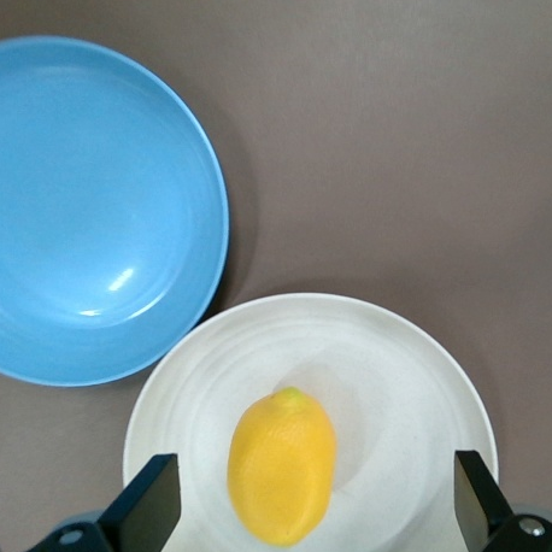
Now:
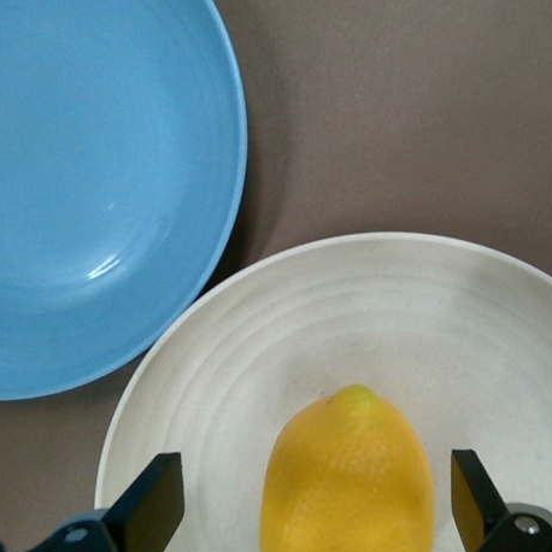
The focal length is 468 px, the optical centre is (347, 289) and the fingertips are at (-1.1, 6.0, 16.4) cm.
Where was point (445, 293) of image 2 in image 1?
[356, 328]
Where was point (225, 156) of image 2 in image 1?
[215, 231]
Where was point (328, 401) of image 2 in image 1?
[272, 396]
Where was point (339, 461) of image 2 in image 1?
[273, 432]
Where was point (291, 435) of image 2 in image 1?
[247, 416]
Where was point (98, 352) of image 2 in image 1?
[127, 358]
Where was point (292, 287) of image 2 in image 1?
[255, 320]
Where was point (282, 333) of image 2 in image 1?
[249, 349]
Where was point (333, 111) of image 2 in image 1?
[288, 202]
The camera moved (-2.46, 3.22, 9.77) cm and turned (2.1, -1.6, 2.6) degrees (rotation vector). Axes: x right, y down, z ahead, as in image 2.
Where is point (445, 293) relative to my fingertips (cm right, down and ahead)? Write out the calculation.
Match in image 1: (356, 328)
Lens distortion: small
Without the rotation = (356, 328) rotated by (-2.1, 1.6, -2.6) degrees = (371, 345)
Parallax in x = 371 − 445 = -74 px
Pixels from centre = 371 − 347 = 24 px
Depth = (focal length × move right − pixels from centre × move ahead) / parallax = (468 × (-2.46) − 24 × 9.77) / (-74) = (-1151.28 − 234.48) / (-74) = -1385.76 / (-74) = 18.7 cm
Right of the camera = (x − centre x) × depth / focal length = (445 − 347) × 18.7 / 468 = 3.9 cm
Down from the camera = (y − centre y) × depth / focal length = (293 − 289) × 18.7 / 468 = 0.2 cm
Offset = (right, down, depth) − fingertips = (3.9, 0.2, 18.7) − (-1.1, 6.0, 16.4) = (5.0, -5.8, 2.3) cm
Between the fingers? no
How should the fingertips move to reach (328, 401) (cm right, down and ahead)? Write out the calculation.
Match in image 1: (272, 396)
Lens distortion: small
Without the rotation = (272, 396) rotated by (-2.1, 1.6, -2.6) degrees = (290, 417)
Parallax in x = 290 − 328 = -38 px
Pixels from centre = 290 − 347 = -57 px
Depth = (focal length × move right − pixels from centre × move ahead) / parallax = (468 × (-2.46) − (-57) × 9.77) / (-38) = (-1151.28 − (-556.89)) / (-38) = -594.39 / (-38) = 15.6 cm
Right of the camera = (x − centre x) × depth / focal length = (328 − 347) × 15.6 / 468 = -0.6 cm
Down from the camera = (y − centre y) × depth / focal length = (401 − 289) × 15.6 / 468 = 3.7 cm
Offset = (right, down, depth) − fingertips = (-0.6, 3.7, 15.6) − (-1.1, 6.0, 16.4) = (0.5, -2.3, -0.8) cm
Between the fingers? no
